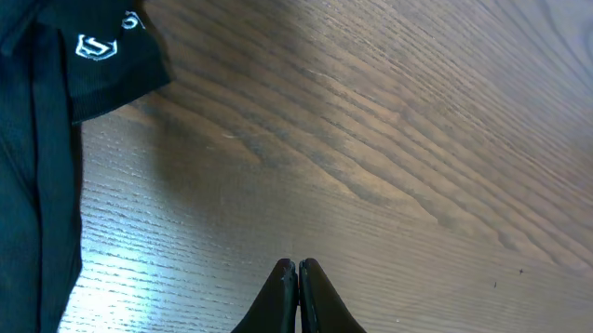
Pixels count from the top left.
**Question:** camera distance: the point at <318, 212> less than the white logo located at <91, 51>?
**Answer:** Nope.

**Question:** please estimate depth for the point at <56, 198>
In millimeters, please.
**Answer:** 141 mm.

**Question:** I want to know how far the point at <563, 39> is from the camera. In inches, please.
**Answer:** 12.1 in.

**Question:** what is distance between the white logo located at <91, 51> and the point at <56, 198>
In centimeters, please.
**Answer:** 7.2 cm.

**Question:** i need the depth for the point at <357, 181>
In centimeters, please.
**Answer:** 21.9 cm.

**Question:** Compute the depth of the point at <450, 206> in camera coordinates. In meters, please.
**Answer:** 0.256 m.

